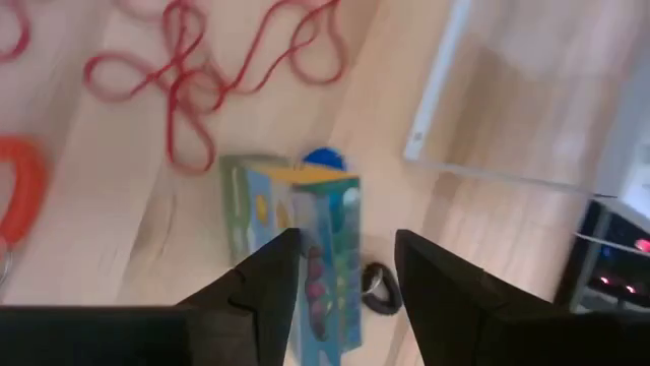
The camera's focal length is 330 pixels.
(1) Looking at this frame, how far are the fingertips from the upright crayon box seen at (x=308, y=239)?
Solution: 0.015 meters.
